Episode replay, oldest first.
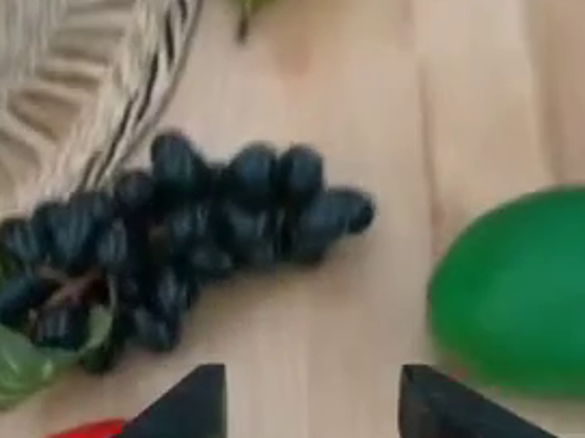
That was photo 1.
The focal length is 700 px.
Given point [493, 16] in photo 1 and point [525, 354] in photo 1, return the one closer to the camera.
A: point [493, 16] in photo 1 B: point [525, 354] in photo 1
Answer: B
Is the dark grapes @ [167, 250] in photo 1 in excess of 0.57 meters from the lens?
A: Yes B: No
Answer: B
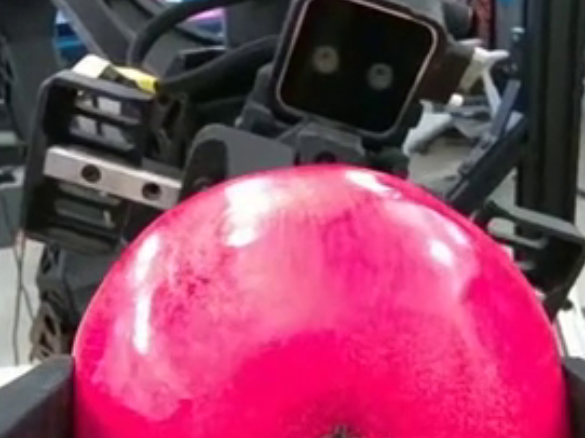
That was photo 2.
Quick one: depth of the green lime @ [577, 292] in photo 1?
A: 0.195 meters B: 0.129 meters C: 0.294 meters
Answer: A
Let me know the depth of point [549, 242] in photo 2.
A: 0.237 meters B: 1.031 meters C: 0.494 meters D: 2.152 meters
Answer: A
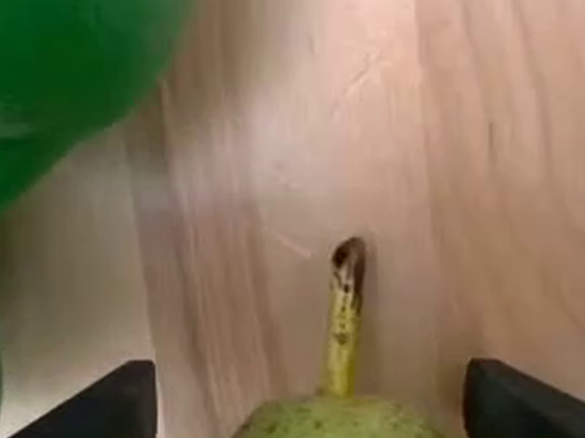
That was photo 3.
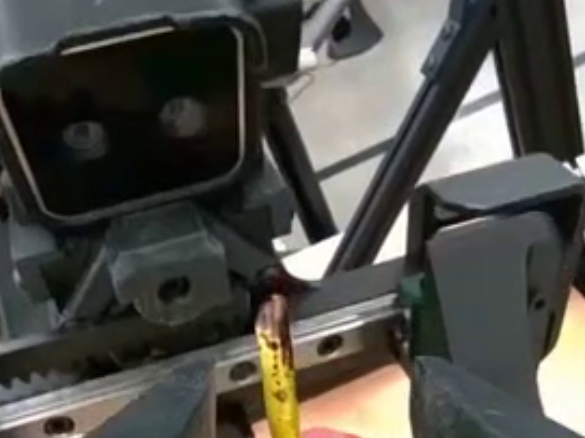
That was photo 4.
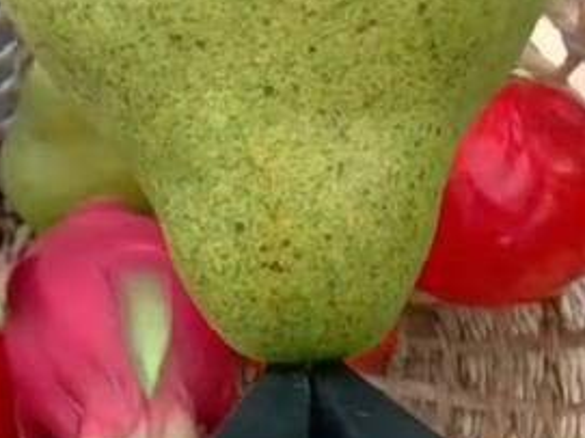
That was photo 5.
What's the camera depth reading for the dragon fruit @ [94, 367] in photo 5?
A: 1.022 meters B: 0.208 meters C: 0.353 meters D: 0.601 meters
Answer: B
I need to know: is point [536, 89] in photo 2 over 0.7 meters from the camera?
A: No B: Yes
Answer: A
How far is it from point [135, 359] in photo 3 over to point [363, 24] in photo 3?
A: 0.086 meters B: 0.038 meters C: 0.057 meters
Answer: C
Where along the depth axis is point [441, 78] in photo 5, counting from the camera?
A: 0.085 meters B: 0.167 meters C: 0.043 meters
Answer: A
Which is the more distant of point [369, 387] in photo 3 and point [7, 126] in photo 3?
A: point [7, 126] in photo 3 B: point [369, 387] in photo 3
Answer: B
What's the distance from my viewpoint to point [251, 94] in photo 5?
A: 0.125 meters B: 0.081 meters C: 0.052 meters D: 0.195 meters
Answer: B
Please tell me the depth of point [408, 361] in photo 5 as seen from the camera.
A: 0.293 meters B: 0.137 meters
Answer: A
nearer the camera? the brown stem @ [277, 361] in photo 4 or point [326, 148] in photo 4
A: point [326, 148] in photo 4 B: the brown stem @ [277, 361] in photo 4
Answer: B
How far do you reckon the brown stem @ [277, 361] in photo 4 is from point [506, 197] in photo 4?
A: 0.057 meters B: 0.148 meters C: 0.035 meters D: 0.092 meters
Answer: A
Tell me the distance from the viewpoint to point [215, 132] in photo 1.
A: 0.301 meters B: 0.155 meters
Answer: A
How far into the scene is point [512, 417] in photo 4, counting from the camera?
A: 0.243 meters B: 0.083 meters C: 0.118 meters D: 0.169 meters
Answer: B
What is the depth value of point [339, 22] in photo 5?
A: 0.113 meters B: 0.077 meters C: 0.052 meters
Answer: B
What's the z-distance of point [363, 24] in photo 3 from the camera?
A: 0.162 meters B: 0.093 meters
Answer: B
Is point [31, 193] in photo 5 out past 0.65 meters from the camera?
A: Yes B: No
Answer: B
